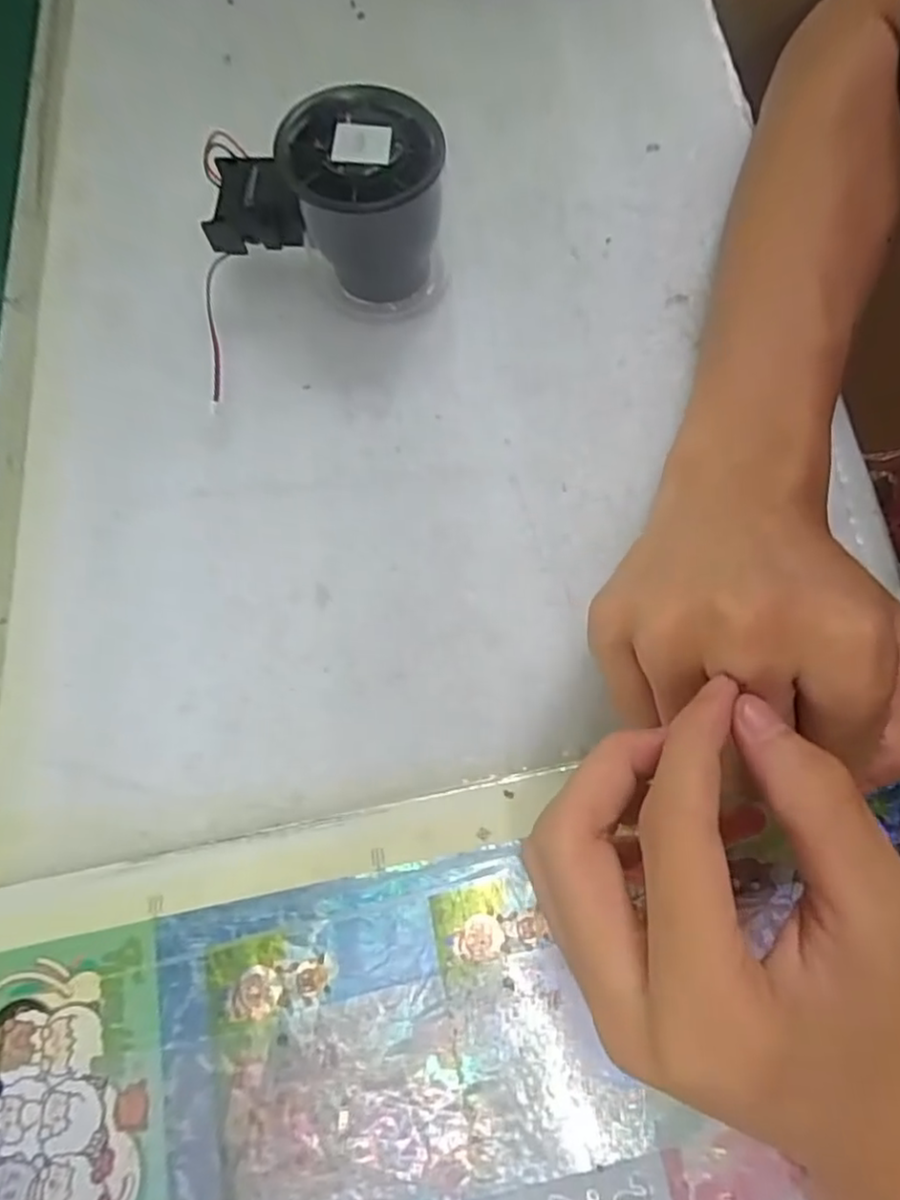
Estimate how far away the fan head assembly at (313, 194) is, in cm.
25.2
